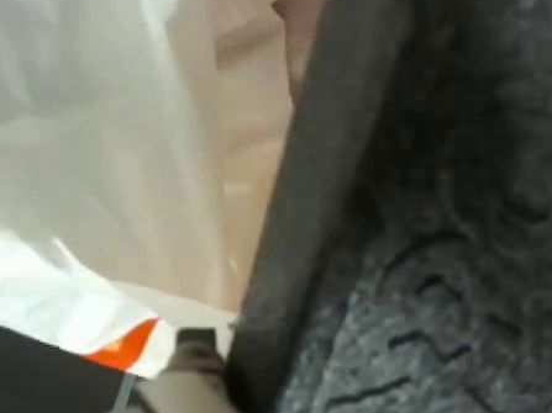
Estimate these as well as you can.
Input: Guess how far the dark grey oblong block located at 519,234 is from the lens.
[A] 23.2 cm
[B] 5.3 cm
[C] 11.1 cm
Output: [C] 11.1 cm
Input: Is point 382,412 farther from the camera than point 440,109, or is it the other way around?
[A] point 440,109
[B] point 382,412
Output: [B] point 382,412
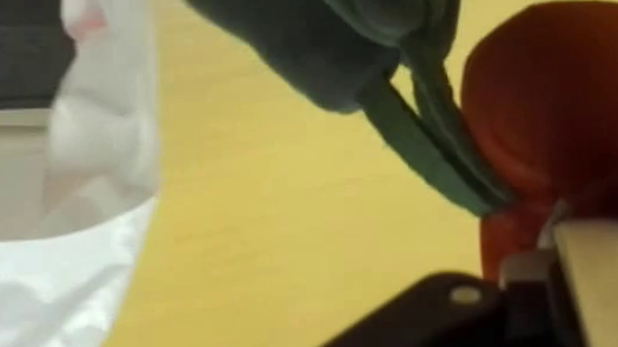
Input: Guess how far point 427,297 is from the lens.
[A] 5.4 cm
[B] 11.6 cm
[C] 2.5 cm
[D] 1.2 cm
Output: [B] 11.6 cm
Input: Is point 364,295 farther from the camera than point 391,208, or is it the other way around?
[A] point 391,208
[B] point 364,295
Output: [B] point 364,295
